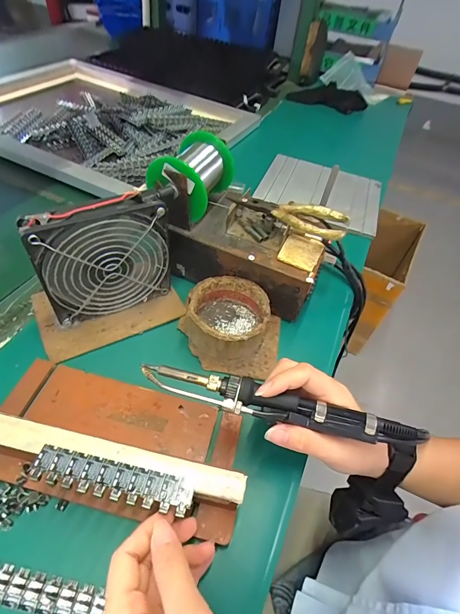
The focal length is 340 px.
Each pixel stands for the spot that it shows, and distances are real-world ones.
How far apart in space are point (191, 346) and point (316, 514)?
24.4 cm

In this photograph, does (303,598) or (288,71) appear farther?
(288,71)

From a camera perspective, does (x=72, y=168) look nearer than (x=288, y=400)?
No

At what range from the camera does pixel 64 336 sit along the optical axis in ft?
1.138

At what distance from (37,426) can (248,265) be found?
234 mm

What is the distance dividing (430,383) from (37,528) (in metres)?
1.476

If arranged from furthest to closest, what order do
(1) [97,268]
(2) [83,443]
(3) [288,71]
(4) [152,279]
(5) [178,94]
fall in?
(3) [288,71] → (5) [178,94] → (4) [152,279] → (1) [97,268] → (2) [83,443]

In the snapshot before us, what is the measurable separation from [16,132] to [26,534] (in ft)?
2.091

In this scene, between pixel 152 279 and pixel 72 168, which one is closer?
pixel 152 279

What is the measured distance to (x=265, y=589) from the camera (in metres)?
0.250

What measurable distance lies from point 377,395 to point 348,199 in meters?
1.031

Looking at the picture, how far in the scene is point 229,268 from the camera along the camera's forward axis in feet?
1.234

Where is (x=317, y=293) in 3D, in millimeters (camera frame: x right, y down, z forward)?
(110, -17, 434)

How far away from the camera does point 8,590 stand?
22.0 centimetres

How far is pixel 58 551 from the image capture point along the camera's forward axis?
0.236 metres

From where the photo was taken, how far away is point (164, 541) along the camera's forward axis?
20.8cm

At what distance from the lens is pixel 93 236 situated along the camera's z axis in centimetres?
29.3

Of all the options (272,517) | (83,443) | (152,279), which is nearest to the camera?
(83,443)

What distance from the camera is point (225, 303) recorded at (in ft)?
1.313

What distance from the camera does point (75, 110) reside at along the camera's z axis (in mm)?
676

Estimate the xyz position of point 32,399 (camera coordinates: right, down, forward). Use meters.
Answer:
(-0.173, 0.081, 0.301)

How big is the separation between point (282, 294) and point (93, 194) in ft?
1.102

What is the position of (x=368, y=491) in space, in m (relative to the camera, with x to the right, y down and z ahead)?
(0.119, 0.158, 0.295)
